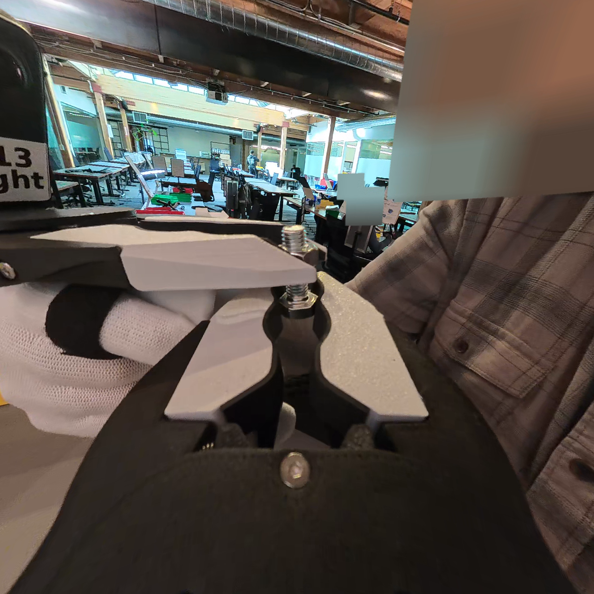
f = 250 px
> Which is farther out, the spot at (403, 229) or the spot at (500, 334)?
the spot at (403, 229)
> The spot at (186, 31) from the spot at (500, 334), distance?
444.5 centimetres
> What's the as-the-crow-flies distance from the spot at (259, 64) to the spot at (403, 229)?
328.1 centimetres
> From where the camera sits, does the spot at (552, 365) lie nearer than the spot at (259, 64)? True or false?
true
